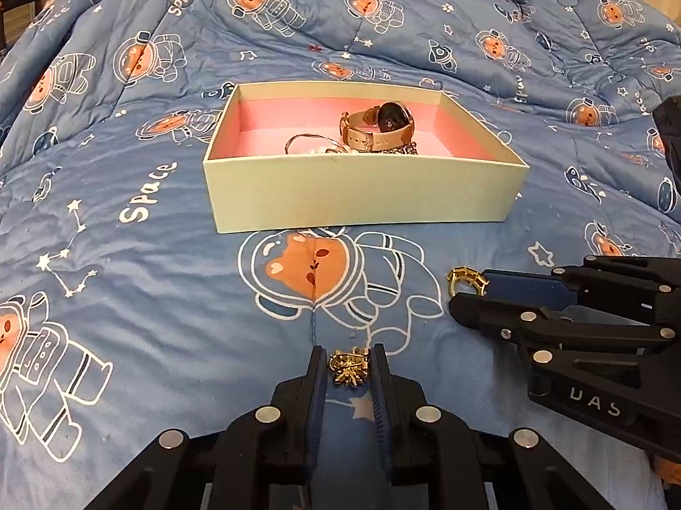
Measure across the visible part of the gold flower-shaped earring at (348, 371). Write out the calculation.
Real size ≈ 1.5 cm
Edge pixels: (348, 352), (348, 388)
Size in pixels = 388 - 352 = 36 px
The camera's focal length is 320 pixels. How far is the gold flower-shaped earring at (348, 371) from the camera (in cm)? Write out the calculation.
Depth = focal length · real size / size in pixels = 320 · 1.5 / 36 = 13.3 cm
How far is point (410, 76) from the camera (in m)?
0.444
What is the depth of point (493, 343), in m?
0.143
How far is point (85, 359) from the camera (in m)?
0.106
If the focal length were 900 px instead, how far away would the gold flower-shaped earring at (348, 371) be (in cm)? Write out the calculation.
Depth = focal length · real size / size in pixels = 900 · 1.5 / 36 = 37.5 cm
